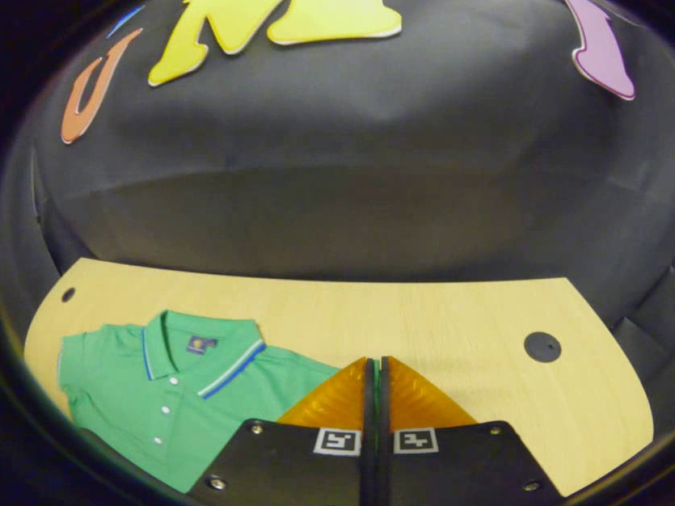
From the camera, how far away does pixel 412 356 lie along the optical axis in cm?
24.6

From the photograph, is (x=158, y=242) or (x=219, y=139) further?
(x=158, y=242)

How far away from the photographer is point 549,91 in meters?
0.164

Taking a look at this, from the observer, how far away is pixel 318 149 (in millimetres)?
256

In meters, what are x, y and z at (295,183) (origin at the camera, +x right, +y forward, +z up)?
(-0.049, 0.282, 0.089)

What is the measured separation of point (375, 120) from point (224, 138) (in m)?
0.174

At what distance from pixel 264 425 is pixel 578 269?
49.6 centimetres

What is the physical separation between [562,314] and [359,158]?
0.359 m

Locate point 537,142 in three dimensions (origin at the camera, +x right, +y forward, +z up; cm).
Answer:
(22.6, 20.9, 14.9)

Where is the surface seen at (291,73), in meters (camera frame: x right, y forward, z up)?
(-0.059, 0.210, 0.214)

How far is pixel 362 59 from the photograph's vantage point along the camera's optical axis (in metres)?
0.194

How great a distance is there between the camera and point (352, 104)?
0.733 feet

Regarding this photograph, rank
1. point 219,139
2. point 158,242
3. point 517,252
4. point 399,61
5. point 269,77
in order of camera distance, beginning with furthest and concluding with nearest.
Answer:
point 158,242 > point 517,252 > point 219,139 > point 269,77 > point 399,61

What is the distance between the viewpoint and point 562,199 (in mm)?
245

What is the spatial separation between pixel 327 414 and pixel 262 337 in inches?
8.59

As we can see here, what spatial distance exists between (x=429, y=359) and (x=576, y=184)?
32.5cm

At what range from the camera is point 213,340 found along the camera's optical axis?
0.897 feet

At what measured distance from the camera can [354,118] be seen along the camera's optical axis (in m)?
0.232

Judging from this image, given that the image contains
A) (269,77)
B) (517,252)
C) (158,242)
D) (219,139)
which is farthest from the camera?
(158,242)

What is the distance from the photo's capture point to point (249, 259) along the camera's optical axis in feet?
1.189

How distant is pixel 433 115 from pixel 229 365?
14.45 inches

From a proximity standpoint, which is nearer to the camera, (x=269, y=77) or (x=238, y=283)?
(x=269, y=77)

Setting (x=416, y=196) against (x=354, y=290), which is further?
(x=354, y=290)
